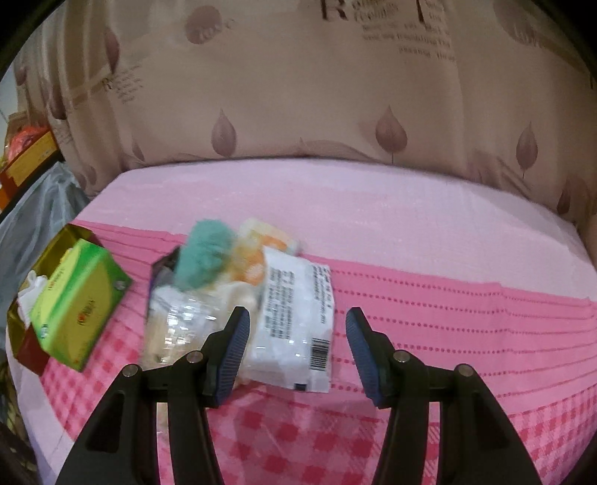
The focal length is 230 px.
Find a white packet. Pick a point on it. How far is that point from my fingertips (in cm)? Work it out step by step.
Where the fingertips would meet: at (299, 316), depth ≈ 12.9 cm
White packet: at (287, 352), depth ≈ 13.9 cm
Ahead = object depth - fingertip depth = 13.9 - 12.9 = 1.0 cm
Right of the fingertips ≈ -0.8 cm
Down from the fingertips ≈ 2.8 cm
Straight-line distance = √(ahead² + right² + down²) = √(1.0² + (-0.8)² + 2.8²) = 3.1 cm
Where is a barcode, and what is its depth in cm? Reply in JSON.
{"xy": [320, 347], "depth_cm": 14.7}
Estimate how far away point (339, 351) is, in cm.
15.9
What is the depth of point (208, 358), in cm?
7.5
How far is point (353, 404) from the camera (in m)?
0.13
